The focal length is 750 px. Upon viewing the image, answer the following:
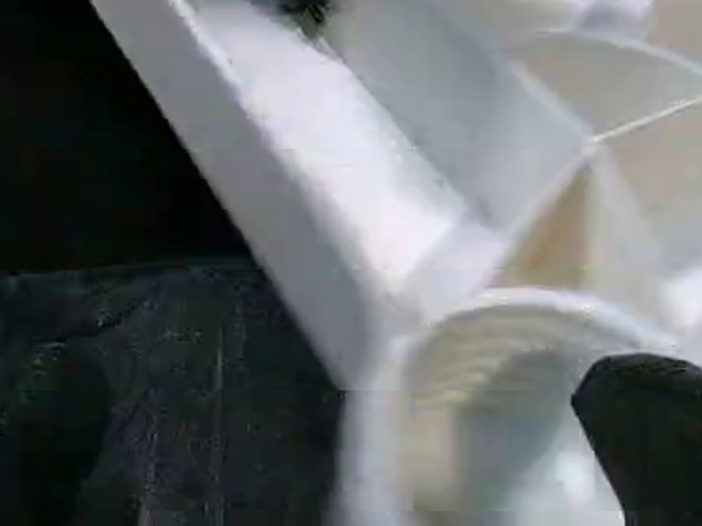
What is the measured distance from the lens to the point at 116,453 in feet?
0.411

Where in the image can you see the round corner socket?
(499, 500)

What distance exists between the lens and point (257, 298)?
6.02 inches

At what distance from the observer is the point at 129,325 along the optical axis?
144mm

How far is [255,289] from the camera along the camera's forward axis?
154 mm

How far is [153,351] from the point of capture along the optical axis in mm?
141
